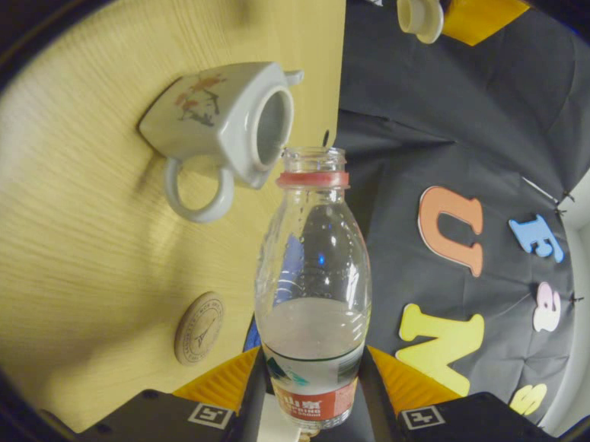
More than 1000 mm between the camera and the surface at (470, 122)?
nope
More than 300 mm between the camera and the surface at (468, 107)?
yep
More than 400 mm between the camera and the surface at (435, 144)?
yep
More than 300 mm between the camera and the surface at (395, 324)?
yep
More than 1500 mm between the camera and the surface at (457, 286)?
nope
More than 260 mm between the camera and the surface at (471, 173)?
yep
